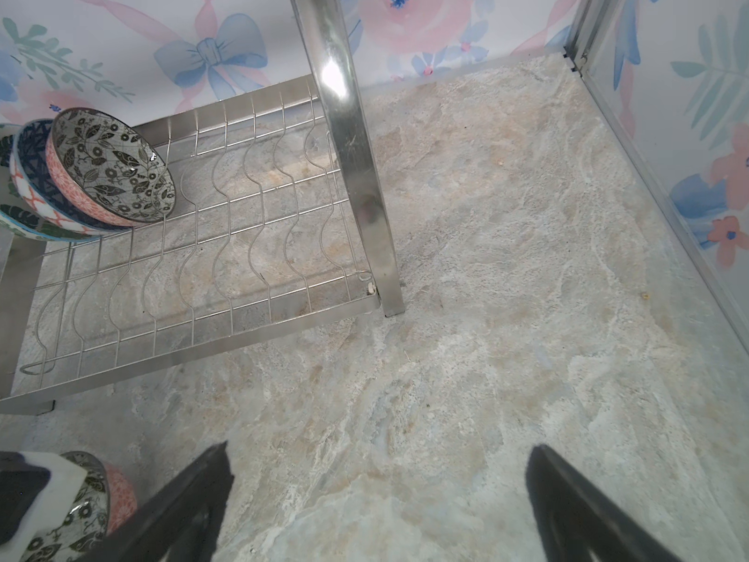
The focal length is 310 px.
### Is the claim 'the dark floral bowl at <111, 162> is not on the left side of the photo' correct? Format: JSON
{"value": "no"}

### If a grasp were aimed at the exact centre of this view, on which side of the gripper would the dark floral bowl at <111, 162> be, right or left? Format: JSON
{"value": "left"}

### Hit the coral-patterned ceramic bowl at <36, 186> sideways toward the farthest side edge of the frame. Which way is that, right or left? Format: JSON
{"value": "right"}

